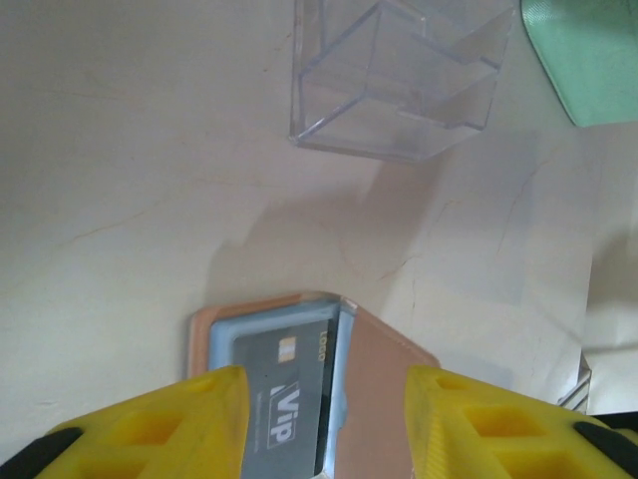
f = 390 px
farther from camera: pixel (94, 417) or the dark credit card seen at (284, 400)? The dark credit card seen at (284, 400)
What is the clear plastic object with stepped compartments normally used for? Holding or displaying small items
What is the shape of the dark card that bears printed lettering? The card is a flat rectangle.
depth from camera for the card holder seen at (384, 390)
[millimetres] 160 millimeters
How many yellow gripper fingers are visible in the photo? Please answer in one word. Two
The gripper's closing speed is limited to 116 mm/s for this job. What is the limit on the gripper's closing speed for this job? 116 mm/s
